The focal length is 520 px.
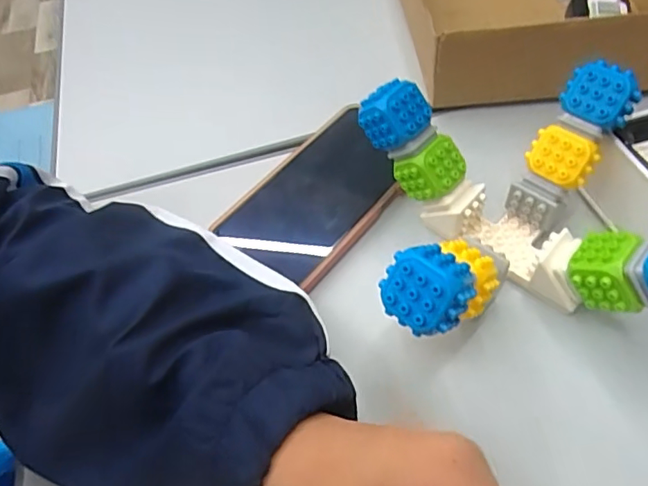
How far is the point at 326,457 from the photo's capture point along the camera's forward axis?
193mm

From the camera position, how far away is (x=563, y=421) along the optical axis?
30.5 centimetres

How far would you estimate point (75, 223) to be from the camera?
27.5 cm

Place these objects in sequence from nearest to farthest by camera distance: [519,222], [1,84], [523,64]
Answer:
1. [519,222]
2. [523,64]
3. [1,84]

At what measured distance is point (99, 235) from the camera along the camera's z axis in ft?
0.887

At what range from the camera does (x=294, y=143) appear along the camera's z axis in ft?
1.324

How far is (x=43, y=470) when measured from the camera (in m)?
0.248

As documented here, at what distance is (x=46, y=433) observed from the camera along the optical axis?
24.8 cm

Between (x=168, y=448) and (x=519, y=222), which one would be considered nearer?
(x=168, y=448)

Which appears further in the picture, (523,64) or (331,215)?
(523,64)

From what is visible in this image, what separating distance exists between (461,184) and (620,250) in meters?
0.093

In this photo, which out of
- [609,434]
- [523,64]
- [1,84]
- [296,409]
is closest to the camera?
[296,409]

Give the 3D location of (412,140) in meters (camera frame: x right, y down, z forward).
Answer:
(0.053, -0.062, 0.310)

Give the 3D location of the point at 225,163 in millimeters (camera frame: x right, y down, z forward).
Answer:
(-76, -62, 400)

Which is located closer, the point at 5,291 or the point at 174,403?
the point at 174,403

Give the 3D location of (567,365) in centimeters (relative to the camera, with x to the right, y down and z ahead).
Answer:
(13.8, 6.9, 31.0)

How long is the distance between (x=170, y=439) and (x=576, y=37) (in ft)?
1.204

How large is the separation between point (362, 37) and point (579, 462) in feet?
2.679

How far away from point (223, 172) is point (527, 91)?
0.248m

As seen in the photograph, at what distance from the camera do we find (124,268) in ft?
0.850

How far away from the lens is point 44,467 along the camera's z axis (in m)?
0.248

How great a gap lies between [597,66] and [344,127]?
6.95 inches

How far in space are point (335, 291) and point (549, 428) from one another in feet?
0.464
